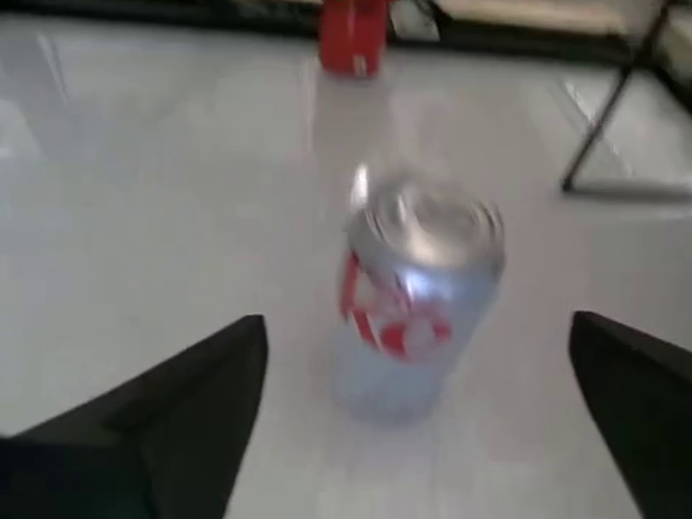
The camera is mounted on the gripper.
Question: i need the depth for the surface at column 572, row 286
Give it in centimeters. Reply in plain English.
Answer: Estimated at 32.6 cm.

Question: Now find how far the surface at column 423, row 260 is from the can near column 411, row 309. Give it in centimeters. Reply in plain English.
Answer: ~2.2 cm

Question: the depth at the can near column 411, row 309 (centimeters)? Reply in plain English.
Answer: Estimated at 18.5 cm.

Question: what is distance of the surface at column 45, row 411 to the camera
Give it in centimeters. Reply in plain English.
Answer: The camera is 24.2 cm from the surface at column 45, row 411.

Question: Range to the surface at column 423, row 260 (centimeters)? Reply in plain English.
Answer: Approximately 17.4 cm.

